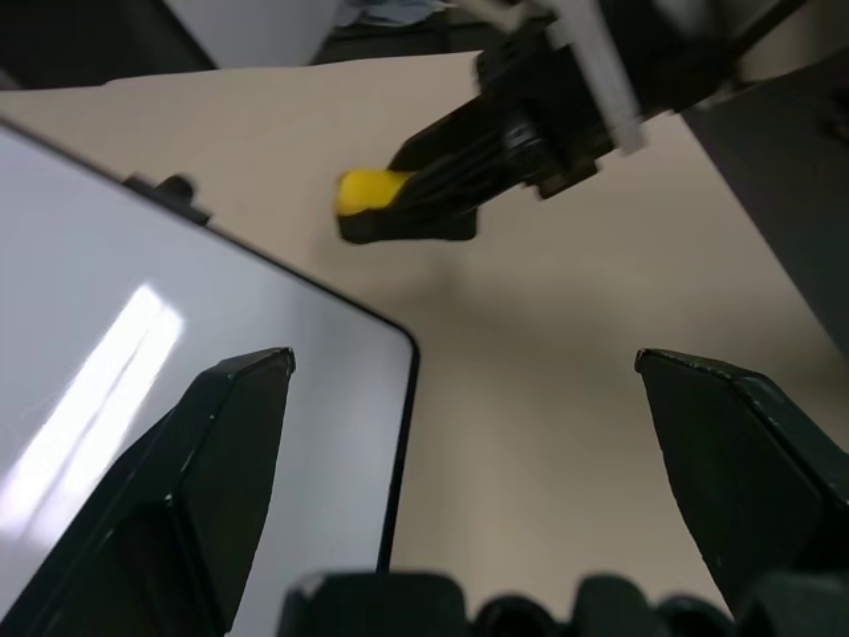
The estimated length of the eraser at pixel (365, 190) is 2.8 cm.
